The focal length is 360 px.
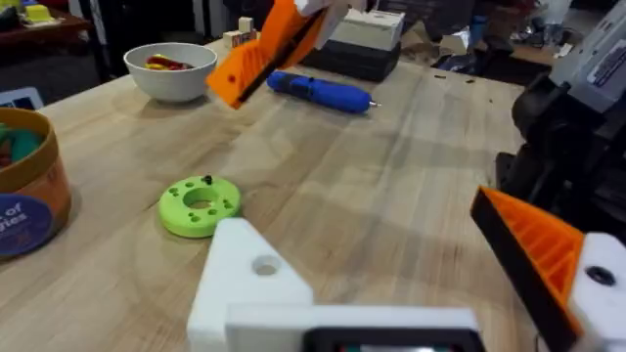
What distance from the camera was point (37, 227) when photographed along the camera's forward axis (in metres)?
0.334

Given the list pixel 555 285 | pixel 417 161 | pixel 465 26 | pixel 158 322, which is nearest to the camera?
pixel 555 285

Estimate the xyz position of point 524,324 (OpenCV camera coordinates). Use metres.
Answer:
(0.197, 0.133, 0.327)

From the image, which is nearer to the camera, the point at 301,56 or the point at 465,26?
the point at 301,56

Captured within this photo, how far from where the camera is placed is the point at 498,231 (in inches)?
6.93

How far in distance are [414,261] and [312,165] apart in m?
0.198

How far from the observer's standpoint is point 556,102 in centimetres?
36.4

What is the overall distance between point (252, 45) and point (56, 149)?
0.213 meters

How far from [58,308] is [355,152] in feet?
1.321

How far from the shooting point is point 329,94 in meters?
0.642

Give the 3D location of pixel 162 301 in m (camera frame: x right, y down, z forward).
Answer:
(-0.130, 0.107, 0.313)

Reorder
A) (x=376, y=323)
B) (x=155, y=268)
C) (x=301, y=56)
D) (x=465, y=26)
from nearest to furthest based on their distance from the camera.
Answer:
(x=376, y=323)
(x=155, y=268)
(x=301, y=56)
(x=465, y=26)

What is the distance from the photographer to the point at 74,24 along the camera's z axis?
1.320m

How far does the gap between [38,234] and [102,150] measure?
0.184m

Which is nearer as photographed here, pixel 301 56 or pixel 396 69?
pixel 301 56

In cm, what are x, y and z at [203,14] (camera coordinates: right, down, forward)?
(-73.6, -114.6, 246.7)

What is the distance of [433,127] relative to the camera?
2.086 feet

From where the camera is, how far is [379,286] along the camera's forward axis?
34.6cm

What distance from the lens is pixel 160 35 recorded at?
2.202 m

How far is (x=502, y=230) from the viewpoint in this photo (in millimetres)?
174

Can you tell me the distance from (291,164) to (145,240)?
21.5 cm

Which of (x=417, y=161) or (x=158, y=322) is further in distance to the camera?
(x=417, y=161)

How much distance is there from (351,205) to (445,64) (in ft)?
3.212
